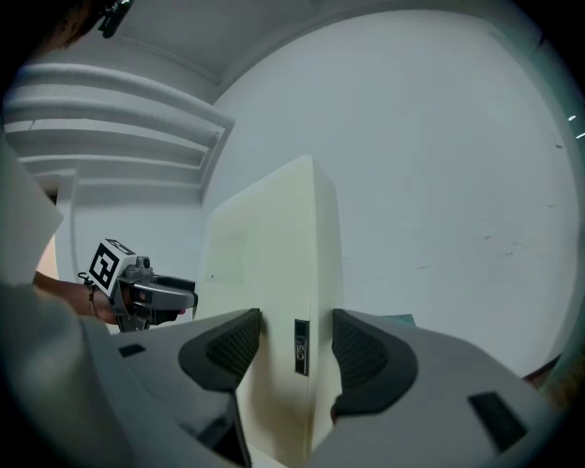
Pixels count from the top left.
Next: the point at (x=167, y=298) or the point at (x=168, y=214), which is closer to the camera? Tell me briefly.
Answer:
The point at (x=167, y=298) is in front.
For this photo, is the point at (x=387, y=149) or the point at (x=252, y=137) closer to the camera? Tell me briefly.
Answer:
the point at (x=387, y=149)
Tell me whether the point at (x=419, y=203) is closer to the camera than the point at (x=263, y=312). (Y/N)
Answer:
N
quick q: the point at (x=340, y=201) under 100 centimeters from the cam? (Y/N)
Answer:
Y
